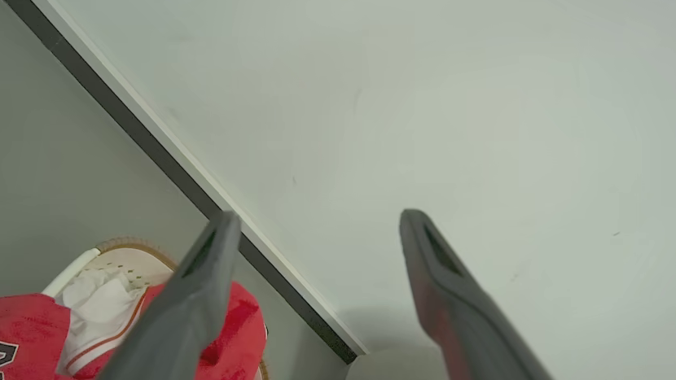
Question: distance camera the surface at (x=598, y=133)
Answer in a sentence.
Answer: The camera sees the surface at (x=598, y=133) at a depth of 56.1 cm.

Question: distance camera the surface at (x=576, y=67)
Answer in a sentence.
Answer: The camera sees the surface at (x=576, y=67) at a depth of 51.8 cm.

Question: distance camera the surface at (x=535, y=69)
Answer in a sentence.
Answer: The camera sees the surface at (x=535, y=69) at a depth of 52.5 cm.

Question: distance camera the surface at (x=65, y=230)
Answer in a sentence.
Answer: The camera sees the surface at (x=65, y=230) at a depth of 50.1 cm.

